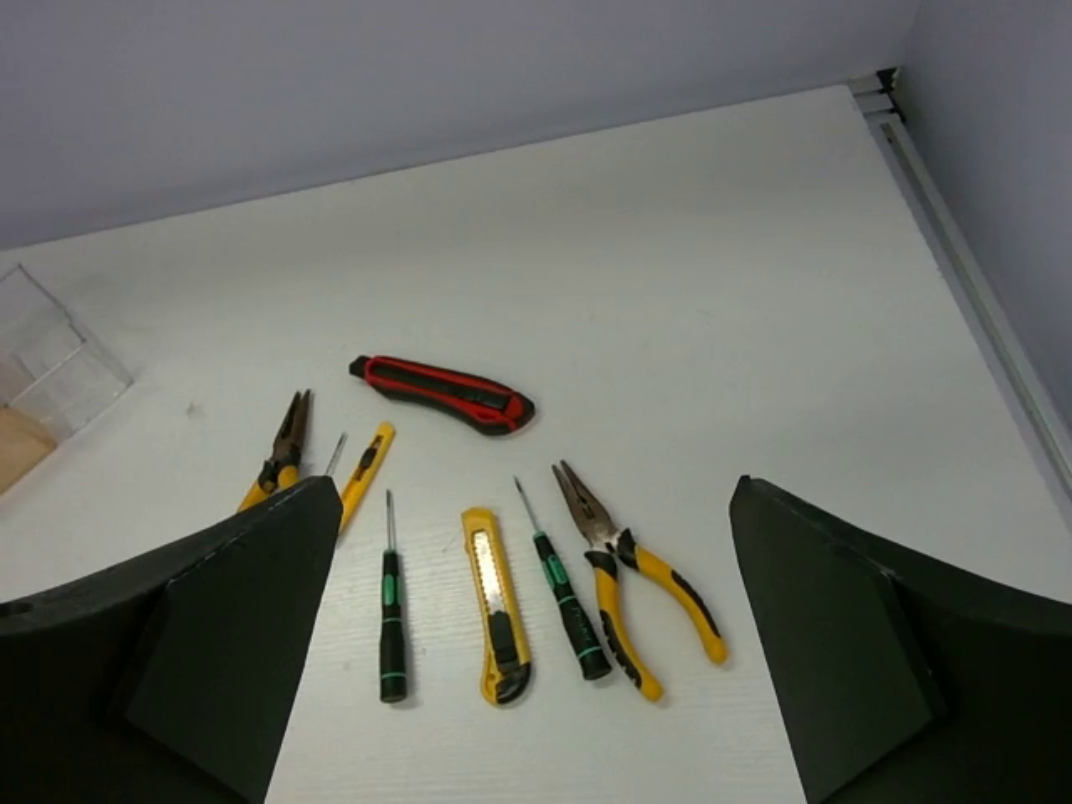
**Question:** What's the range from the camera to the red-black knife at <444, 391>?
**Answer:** Approx. 49.8 centimeters

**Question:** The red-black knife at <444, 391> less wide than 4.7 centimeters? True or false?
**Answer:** True

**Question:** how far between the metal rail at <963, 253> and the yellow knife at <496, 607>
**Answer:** Approx. 43.7 centimeters

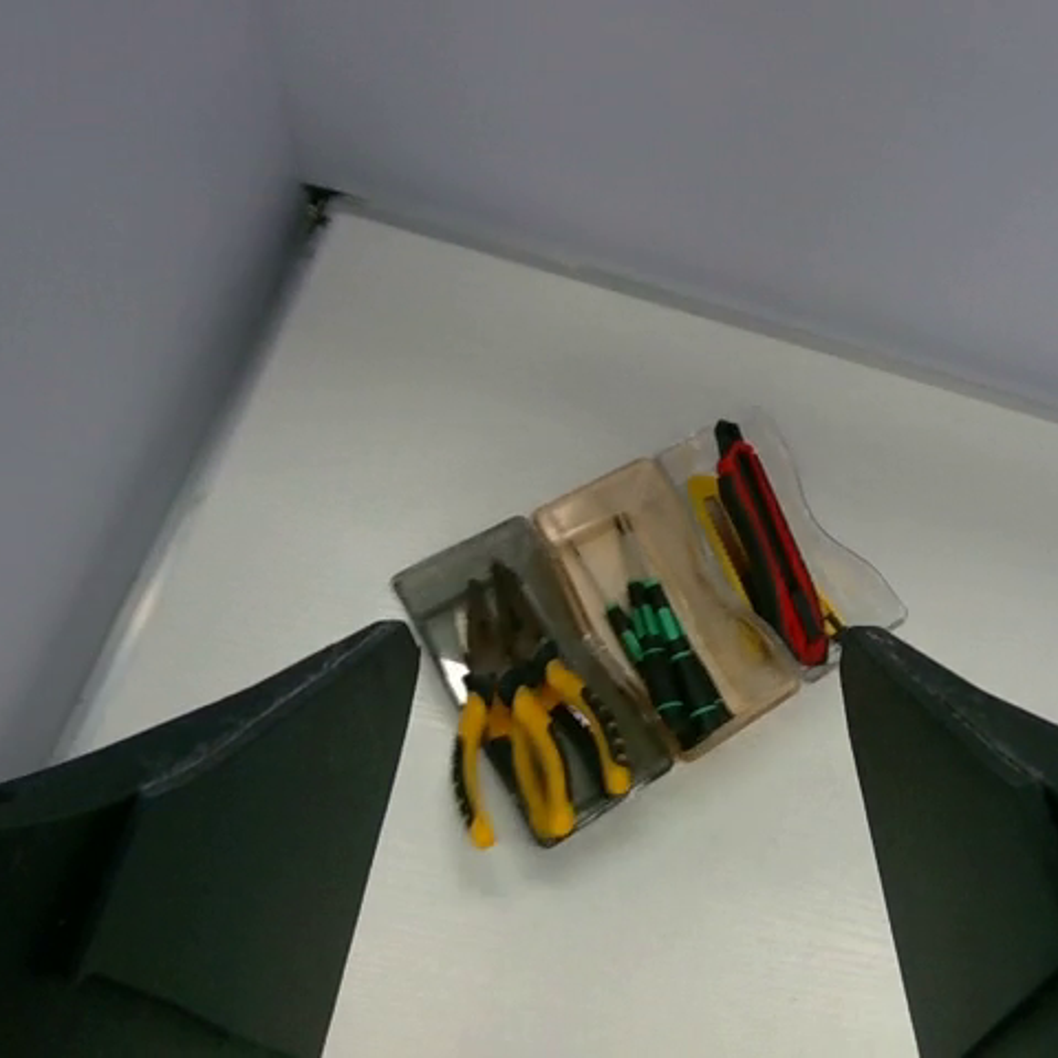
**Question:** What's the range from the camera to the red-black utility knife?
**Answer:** Approx. 51.1 centimeters

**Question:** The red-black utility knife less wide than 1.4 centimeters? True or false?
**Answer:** False

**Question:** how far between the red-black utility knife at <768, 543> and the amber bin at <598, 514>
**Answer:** Approx. 10.2 centimeters

